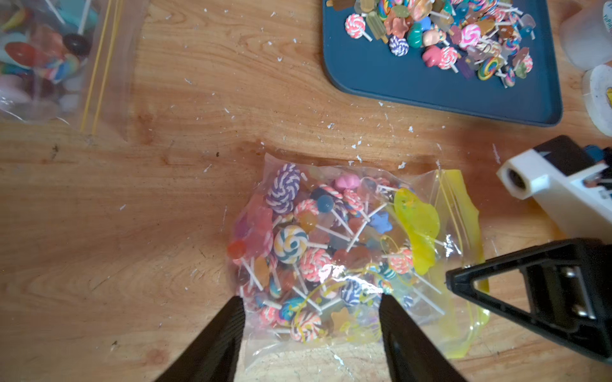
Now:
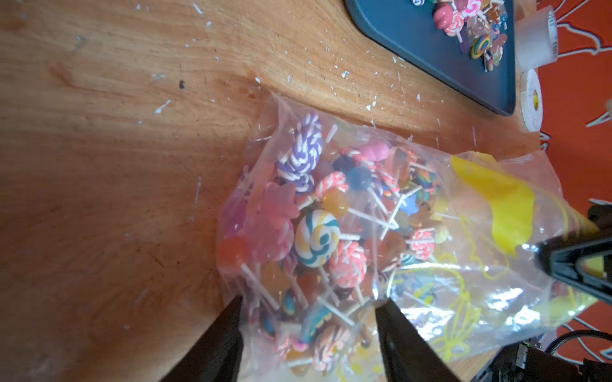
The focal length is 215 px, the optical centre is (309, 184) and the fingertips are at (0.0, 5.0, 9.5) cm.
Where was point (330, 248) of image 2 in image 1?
[298, 251]
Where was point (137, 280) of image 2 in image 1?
[192, 263]
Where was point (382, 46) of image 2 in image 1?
[366, 97]
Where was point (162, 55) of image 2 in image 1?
[208, 140]
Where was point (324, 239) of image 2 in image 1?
[294, 245]
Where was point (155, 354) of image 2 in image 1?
[199, 307]
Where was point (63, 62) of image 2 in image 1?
[165, 153]
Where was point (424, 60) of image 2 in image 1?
[407, 99]
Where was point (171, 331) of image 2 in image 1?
[208, 296]
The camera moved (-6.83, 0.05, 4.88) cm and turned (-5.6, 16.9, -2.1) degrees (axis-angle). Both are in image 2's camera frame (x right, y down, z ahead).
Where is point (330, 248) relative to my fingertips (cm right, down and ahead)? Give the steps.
In image 1: (298, 251)
Lens distortion: small
With the camera's turn undone = (298, 251) rotated by (5.6, -16.9, 2.1) degrees = (230, 230)
Disparity in x = 230 - 330 = -100 px
Pixels from centre = 230 - 309 = -79 px
Depth = (focal length * move right - pixels from centre * move ahead) / disparity = (215 * (-6.83) - (-79) * 4.88) / (-100) = (-1468.45 - (-385.52)) / (-100) = -1082.93 / (-100) = 10.8 cm
Right of the camera ≈ 1.1 cm
Down from the camera ≈ 3.0 cm
From the fingertips = (right, down, depth) - fingertips = (1.1, 3.0, 10.8) - (0.0, 5.0, 9.5) = (1.1, -2.0, 1.3) cm
Would the fingertips close on that exact spot? no
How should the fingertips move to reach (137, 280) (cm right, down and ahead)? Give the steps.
In image 1: (192, 263)
Lens distortion: small
With the camera's turn undone = (192, 263) rotated by (5.6, -16.9, 2.1) degrees = (94, 250)
Disparity in x = 94 - 137 = -43 px
Pixels from centre = 94 - 309 = -215 px
Depth = (focal length * move right - pixels from centre * move ahead) / disparity = (215 * (-6.83) - (-215) * 4.88) / (-43) = (-1468.45 - (-1049.2)) / (-43) = -419.25 / (-43) = 9.8 cm
Right of the camera ≈ -7.9 cm
Down from the camera ≈ 4.1 cm
From the fingertips = (right, down, depth) - fingertips = (-7.9, 4.1, 9.8) - (0.0, 5.0, 9.5) = (-7.9, -0.9, 0.3) cm
Would the fingertips close on that exact spot? no
